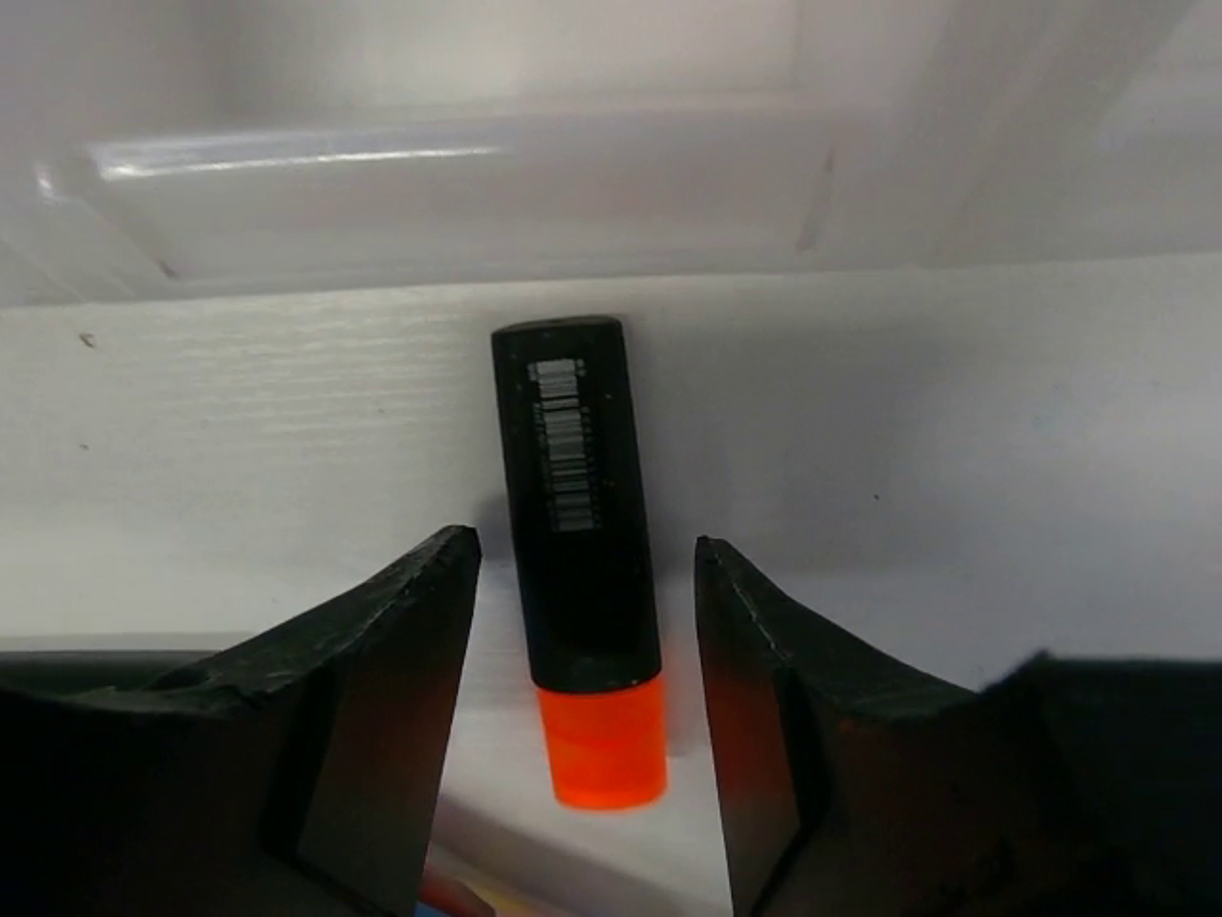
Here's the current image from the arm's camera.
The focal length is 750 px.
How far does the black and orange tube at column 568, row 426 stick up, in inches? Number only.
0.6
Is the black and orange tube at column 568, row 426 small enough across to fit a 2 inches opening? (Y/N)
Y
